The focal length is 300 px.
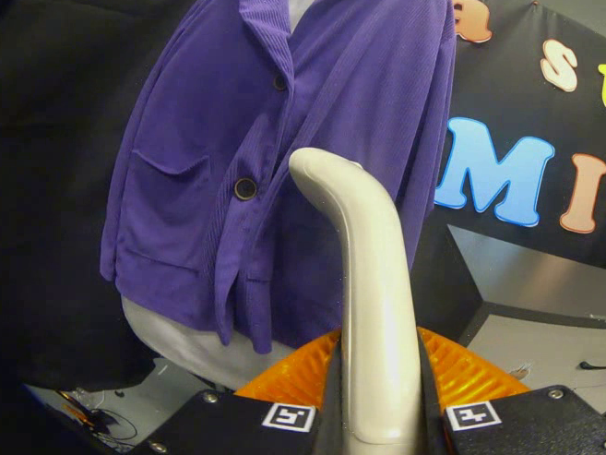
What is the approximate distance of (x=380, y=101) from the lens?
258mm

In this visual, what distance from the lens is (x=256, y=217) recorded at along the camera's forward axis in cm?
28.0

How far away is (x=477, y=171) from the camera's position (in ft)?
2.471

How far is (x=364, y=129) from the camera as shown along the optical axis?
10.49 inches

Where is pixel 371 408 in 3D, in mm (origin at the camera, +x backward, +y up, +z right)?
(-83, -71, 18)

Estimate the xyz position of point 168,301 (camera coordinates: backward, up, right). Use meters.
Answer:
(-0.328, -0.101, -0.165)

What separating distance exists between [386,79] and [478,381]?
0.287 m

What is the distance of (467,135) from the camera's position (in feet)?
2.439

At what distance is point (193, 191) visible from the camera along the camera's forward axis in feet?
1.030

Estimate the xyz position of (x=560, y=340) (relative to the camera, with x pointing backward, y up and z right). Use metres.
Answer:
(-0.235, -0.166, 0.283)

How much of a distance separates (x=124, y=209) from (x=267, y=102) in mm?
239

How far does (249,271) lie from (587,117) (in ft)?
3.682

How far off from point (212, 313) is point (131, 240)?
0.146m

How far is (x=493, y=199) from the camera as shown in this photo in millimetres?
755

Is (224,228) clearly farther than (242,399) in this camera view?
Yes

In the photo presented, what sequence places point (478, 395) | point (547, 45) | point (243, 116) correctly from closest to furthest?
1. point (478, 395)
2. point (243, 116)
3. point (547, 45)

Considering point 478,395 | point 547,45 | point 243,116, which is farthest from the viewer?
point 547,45

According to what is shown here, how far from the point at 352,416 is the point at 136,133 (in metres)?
0.390

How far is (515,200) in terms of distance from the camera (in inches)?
28.93

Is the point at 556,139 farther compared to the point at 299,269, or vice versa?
the point at 556,139

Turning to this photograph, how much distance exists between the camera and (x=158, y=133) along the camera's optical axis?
318 millimetres

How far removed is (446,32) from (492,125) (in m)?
0.629
